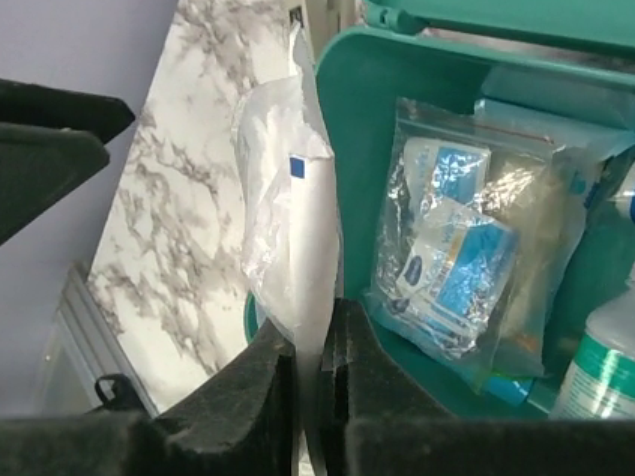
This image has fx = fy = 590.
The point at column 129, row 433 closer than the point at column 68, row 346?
Yes.
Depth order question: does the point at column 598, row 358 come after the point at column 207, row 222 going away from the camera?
No.
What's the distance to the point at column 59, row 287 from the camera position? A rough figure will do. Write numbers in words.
Seventy-six centimetres.
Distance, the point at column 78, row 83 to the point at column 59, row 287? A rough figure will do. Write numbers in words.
Twenty-seven centimetres.
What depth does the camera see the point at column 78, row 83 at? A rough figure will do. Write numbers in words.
Sixty-three centimetres.
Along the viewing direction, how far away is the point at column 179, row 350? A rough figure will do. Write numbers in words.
Fifty-six centimetres.
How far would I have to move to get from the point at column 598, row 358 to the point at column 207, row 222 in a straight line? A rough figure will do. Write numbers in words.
Thirty-eight centimetres.
